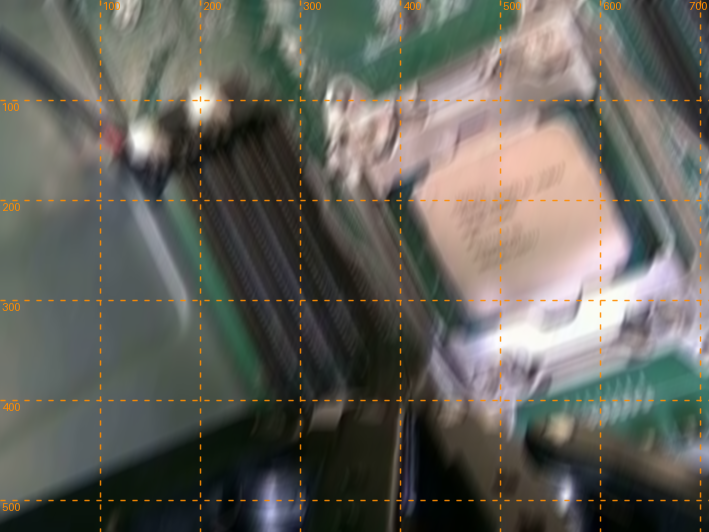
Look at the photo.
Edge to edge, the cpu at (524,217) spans 0.04 m.
